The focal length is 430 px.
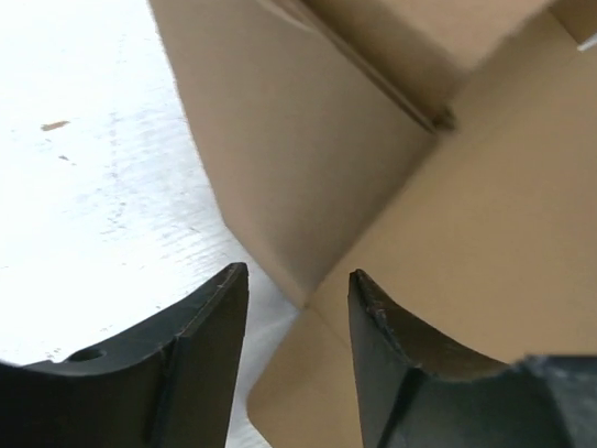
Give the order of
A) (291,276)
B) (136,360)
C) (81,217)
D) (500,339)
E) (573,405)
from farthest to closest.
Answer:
(500,339), (81,217), (291,276), (136,360), (573,405)

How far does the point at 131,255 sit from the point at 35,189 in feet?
0.180

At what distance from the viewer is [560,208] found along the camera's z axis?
259mm

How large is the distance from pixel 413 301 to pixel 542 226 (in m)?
0.097

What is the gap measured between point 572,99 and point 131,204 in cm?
27.7

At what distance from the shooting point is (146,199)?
21.7 cm

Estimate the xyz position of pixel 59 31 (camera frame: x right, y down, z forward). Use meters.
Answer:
(-0.122, -0.098, 0.223)

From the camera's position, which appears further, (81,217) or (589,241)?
(589,241)

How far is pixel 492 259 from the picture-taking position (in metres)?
0.244

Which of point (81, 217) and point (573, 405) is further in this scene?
point (81, 217)

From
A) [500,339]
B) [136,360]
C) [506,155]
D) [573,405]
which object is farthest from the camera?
[506,155]

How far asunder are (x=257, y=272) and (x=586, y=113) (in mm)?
237

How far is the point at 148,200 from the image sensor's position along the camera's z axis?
0.712 ft

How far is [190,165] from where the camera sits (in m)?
0.224

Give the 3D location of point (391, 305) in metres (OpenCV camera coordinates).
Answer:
(0.023, 0.020, 0.106)

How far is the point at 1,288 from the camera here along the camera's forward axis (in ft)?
0.654

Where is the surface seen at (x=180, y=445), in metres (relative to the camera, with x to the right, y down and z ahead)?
(-0.021, 0.039, 0.077)

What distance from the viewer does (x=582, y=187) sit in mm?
265

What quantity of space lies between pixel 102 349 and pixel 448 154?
0.729 ft

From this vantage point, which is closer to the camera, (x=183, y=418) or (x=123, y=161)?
(x=183, y=418)

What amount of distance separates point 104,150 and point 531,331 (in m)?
0.250

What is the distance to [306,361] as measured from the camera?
0.697 feet

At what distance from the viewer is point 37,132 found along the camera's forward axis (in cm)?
21.3
